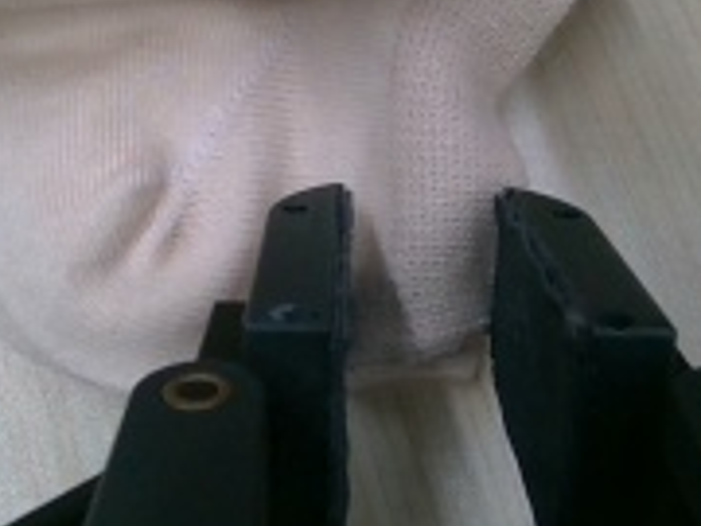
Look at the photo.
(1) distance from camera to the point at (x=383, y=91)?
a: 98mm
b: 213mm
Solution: a
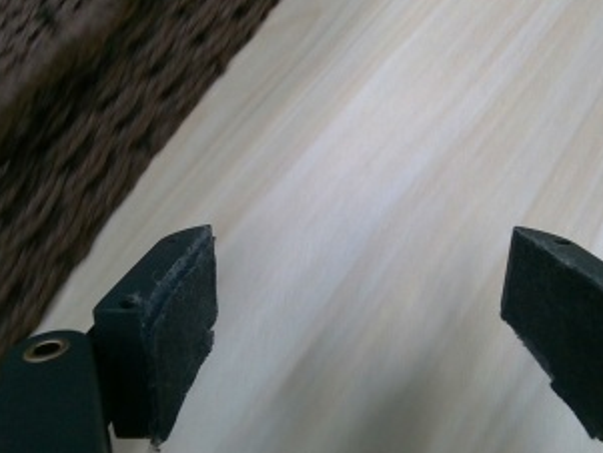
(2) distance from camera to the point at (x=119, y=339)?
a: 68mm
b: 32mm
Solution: a
